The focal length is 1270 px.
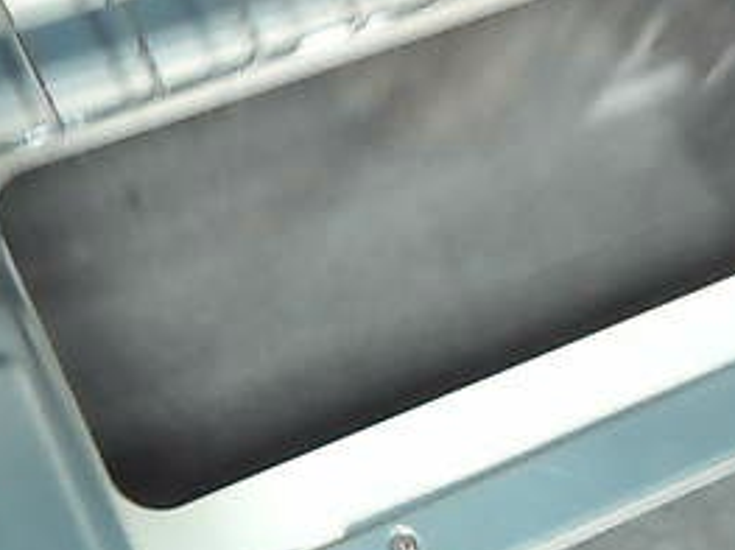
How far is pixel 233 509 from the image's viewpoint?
26.0 centimetres

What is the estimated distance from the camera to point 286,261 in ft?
1.088

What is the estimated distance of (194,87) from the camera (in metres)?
0.299

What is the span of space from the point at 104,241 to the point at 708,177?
170mm

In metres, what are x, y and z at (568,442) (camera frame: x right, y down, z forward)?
(0.044, 0.037, 0.286)

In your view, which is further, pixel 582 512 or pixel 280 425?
pixel 280 425

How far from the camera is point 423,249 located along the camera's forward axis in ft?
1.123

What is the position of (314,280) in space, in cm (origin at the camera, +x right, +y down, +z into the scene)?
(-1.4, 0.1, 33.1)

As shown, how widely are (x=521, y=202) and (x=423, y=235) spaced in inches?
1.19

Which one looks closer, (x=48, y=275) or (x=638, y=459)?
(x=638, y=459)

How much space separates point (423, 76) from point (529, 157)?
0.122 feet

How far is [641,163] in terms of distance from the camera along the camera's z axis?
0.370m

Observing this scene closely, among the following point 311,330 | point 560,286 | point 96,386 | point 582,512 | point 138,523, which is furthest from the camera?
point 560,286

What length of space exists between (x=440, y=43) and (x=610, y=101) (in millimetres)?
51

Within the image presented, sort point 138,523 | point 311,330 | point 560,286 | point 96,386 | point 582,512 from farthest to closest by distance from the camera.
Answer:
point 560,286 → point 311,330 → point 96,386 → point 582,512 → point 138,523

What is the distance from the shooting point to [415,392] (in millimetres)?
325

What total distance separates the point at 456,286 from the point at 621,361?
57mm

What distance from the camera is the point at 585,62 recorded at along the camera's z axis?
38.0 cm

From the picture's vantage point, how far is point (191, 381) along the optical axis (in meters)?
0.312

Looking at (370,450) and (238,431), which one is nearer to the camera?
(370,450)

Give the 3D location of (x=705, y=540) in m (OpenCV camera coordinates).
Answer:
(0.085, 0.067, 0.329)

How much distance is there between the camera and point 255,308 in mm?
324

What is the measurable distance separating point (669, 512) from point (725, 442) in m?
0.042
